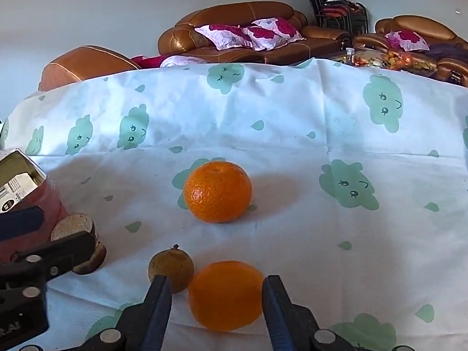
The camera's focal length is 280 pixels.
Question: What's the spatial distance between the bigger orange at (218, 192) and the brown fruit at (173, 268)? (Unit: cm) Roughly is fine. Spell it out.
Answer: six centimetres

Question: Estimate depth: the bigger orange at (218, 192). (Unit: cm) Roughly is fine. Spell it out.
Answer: eighteen centimetres

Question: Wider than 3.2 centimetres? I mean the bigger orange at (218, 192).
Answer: yes

